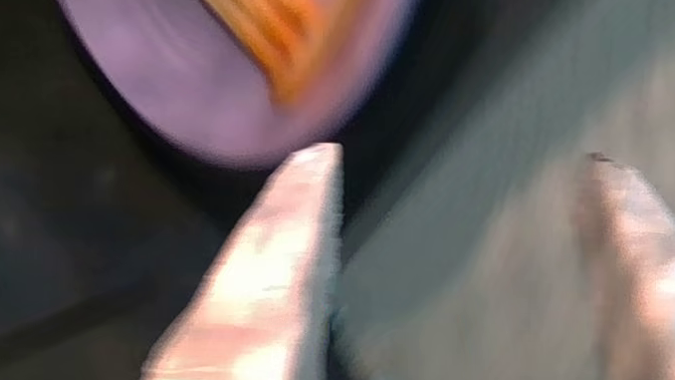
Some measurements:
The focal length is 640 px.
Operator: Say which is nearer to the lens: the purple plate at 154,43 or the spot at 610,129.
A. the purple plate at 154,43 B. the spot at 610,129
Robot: B. the spot at 610,129
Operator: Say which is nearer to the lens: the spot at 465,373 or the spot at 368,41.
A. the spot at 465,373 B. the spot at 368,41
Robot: B. the spot at 368,41
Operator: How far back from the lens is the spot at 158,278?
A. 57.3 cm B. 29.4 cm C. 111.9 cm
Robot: B. 29.4 cm
